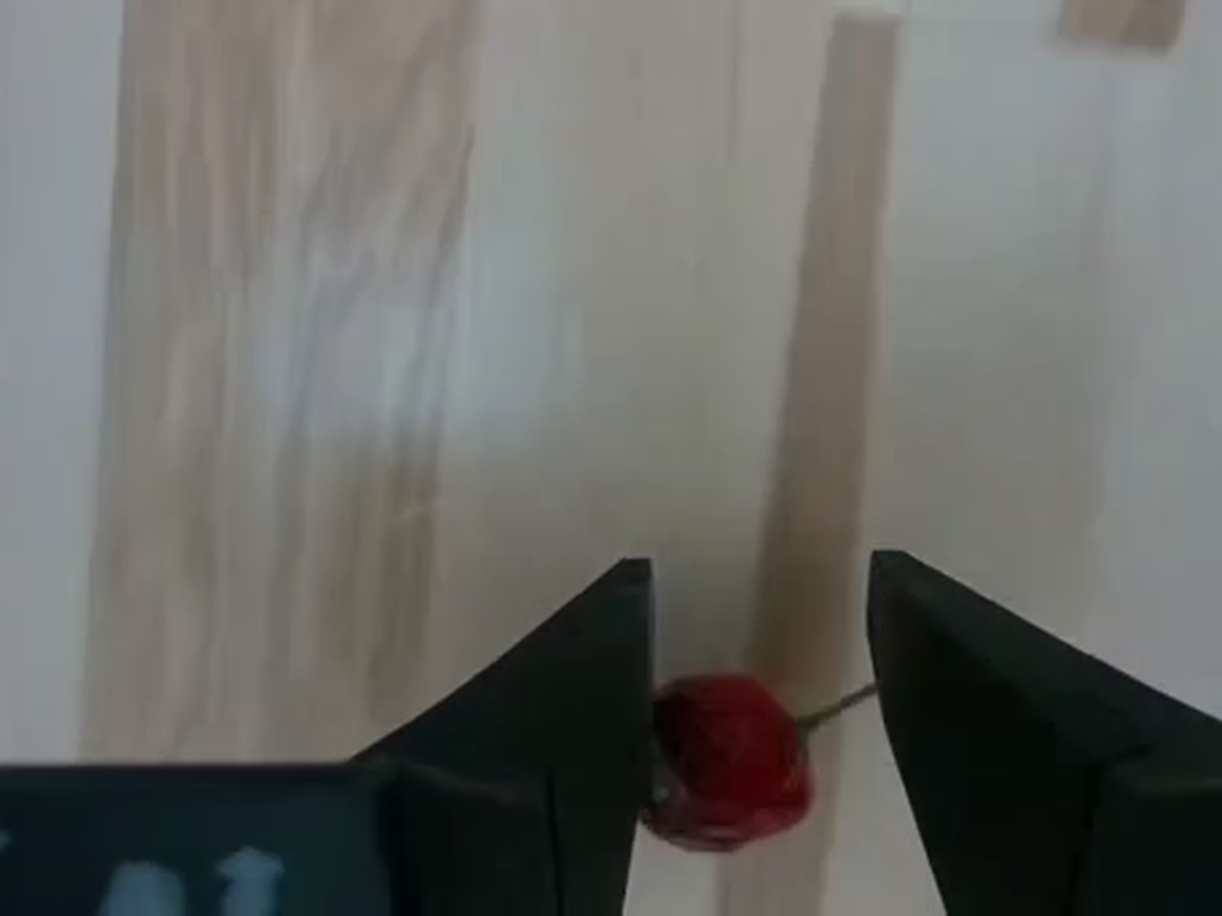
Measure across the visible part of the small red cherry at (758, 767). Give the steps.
Real size ≈ 1.8 cm
Endpoints: (752, 841), (766, 686)
Apparent size = √((766 - 752)² + (841 - 686)²) = 156 px
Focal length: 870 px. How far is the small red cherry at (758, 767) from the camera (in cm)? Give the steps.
Distance = focal length × real size / apparent size = 870 × 1.8 / 156 = 10.0 cm
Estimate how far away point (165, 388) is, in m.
0.115
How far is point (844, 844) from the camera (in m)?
0.119
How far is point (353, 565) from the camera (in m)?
0.117
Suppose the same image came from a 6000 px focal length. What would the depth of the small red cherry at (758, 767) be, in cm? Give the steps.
Distance = focal length × real size / apparent size = 6000 × 1.8 / 156 = 69.2 cm
